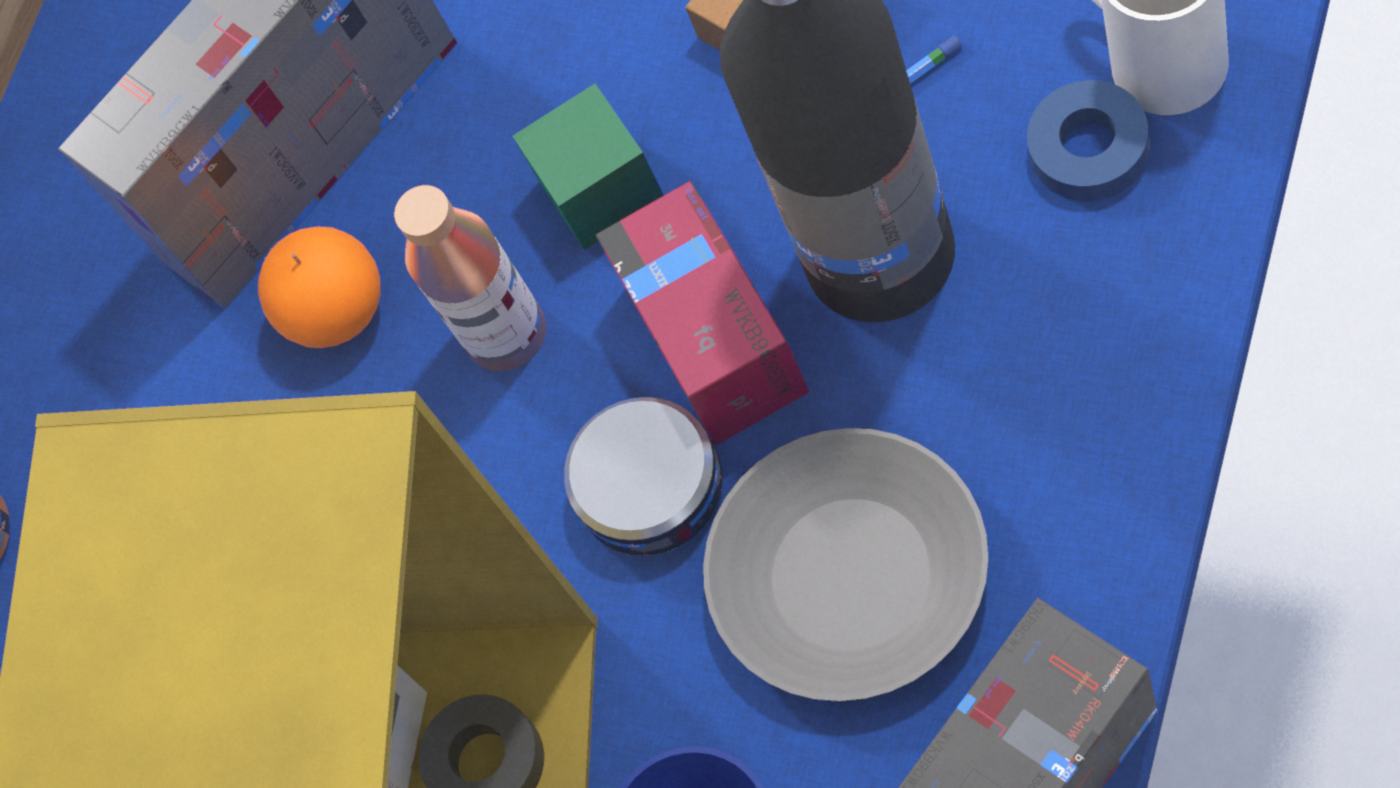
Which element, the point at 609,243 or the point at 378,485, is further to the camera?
the point at 609,243

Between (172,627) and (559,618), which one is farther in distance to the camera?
(559,618)

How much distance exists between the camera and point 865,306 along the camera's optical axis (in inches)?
56.95

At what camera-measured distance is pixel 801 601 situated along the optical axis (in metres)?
1.40

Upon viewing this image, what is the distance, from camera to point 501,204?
1551 millimetres

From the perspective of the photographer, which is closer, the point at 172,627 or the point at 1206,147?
the point at 172,627

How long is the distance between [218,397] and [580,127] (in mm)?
274

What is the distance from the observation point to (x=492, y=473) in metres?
1.48

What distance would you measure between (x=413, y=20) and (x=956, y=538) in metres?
0.47

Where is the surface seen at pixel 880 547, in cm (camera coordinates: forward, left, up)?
(140.6, -9.9, -8.4)

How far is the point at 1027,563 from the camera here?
1388 millimetres

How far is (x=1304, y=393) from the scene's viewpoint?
7.697ft

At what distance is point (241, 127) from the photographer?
1481mm

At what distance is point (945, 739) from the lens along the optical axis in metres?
1.28

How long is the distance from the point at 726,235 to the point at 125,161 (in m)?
0.35

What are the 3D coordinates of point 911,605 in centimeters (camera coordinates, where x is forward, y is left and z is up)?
(138.9, -11.4, -11.4)

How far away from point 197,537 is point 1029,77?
60.8 centimetres
